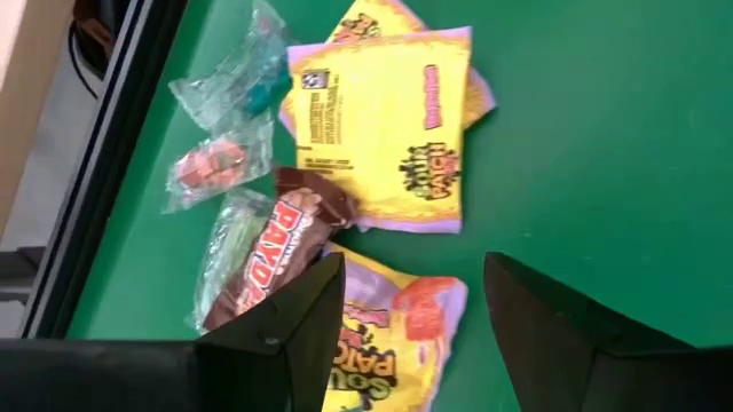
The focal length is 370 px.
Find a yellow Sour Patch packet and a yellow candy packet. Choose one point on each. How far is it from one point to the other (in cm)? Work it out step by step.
Yellow Sour Patch packet: at (380, 86), depth ~ 15.7 cm
Yellow candy packet: at (395, 22), depth ~ 16.4 cm
Gap across the image ~ 3.2 cm
Depth gap = 16.4 - 15.7 = 0.7 cm
Straight-line distance = sqrt(gap across the image**2 + depth gap**2) = sqrt(3.2**2 + 0.7**2) = 3.3 cm
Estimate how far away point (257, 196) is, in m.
0.201
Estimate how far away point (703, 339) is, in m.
0.125
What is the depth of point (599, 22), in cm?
14.3
